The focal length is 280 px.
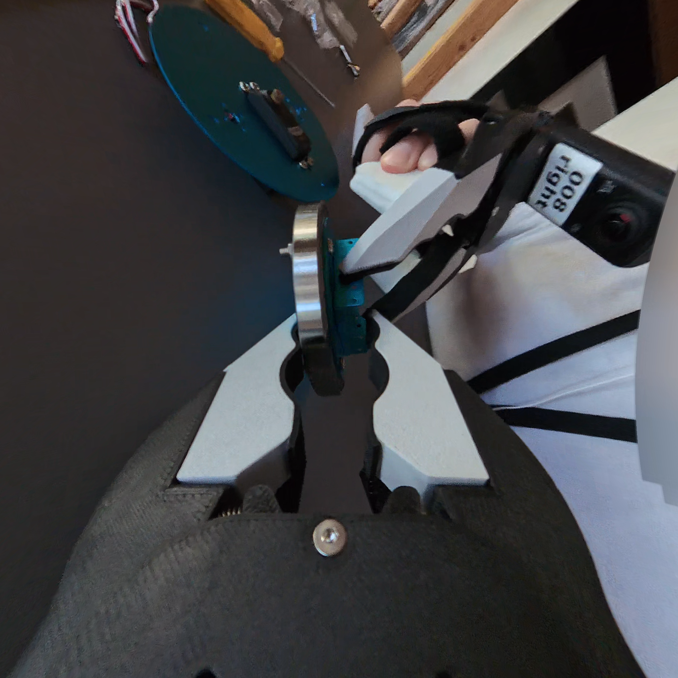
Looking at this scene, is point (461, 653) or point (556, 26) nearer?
point (461, 653)

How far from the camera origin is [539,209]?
0.631ft

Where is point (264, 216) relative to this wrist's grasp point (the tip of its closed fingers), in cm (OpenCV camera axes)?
(-4.8, -6.5, 3.3)

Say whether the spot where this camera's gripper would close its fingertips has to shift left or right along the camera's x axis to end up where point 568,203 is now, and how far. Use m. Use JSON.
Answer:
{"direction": "right", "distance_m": 0.141}

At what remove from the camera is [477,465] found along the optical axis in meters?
0.07

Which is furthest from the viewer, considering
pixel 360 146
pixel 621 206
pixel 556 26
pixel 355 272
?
pixel 556 26

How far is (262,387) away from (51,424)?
65mm

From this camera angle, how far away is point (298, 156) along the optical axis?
17.5 centimetres

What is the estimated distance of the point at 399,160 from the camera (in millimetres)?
139

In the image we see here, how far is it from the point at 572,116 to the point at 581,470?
17.829ft

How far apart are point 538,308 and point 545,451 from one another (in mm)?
113

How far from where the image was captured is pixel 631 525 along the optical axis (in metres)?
0.17

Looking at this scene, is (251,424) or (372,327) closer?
(251,424)

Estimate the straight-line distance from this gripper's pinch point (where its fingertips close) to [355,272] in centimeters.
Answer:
3.5

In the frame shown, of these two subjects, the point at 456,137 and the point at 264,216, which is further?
the point at 264,216

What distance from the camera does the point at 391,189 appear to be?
0.14m

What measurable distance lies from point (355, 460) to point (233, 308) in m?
0.11

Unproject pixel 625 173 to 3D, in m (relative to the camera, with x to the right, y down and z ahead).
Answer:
(0.148, -0.085, 0.147)

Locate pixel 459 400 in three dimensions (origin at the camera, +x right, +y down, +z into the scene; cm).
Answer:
(3.5, 1.8, 8.2)

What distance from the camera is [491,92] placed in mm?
4078

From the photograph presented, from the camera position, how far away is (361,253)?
120 mm

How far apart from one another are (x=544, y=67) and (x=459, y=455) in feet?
19.42

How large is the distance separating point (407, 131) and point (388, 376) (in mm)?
128

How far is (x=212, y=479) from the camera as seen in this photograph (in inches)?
2.50

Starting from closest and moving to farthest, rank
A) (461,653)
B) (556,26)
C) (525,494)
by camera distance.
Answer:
(461,653), (525,494), (556,26)

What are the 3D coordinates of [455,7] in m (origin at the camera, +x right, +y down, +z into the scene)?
(1.842, -5.251, 4.502)

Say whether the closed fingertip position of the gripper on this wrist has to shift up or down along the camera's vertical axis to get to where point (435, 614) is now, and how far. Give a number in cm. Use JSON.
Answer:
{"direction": "down", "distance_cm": 5.5}
